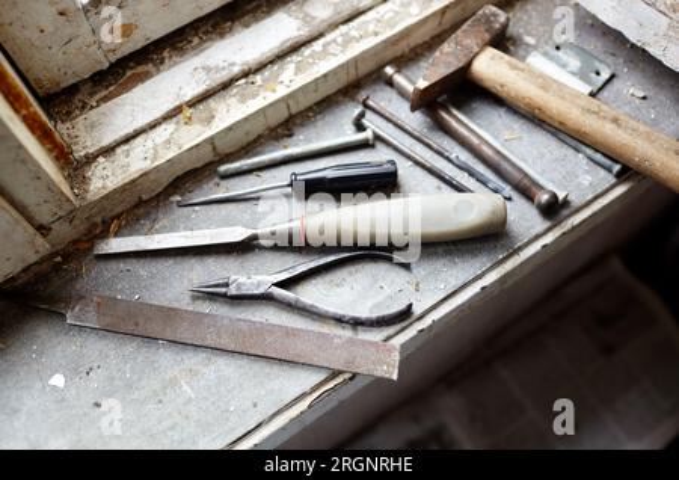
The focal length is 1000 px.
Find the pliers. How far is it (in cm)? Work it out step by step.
Position in the image: (296, 301)
Opposite edges: (190, 289), (411, 304)
Span in the image = √((411 − 190)² + (304 − 289)²) = 222 px
Physical span ≈ 13.5 cm
Distance = focal length × physical span / span in the image = 1000 × 13.5 / 222 = 60.8 cm
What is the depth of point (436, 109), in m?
0.67
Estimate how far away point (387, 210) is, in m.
0.61
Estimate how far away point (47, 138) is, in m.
0.60
